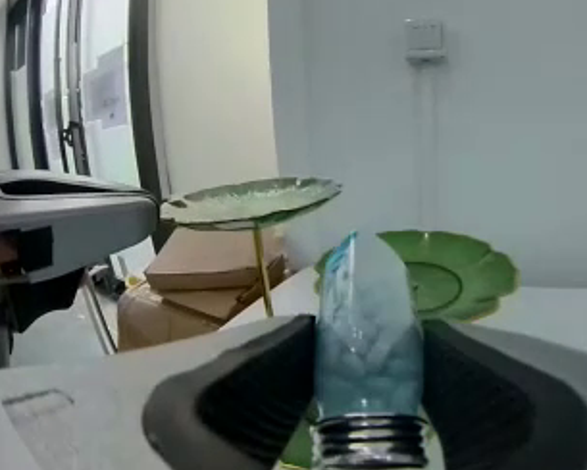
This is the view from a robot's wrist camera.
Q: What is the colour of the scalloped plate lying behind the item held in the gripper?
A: The scalloped plate is green.
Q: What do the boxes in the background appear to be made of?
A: The boxes appear to be made of cardboard.
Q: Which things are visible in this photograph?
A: The photograph shows a translucent item held between dark gripper fingers, a raised dish on a gold-coloured stem, a scalloped plate, brown boxes, a wall switch, and part of a grey and black apparatus.
Q: Looking at this photo, would you say the blue-tinted pouch at <366, 326> is nearer to the camera than the spot at pixel <247, 56>? (Y/N)
A: Y
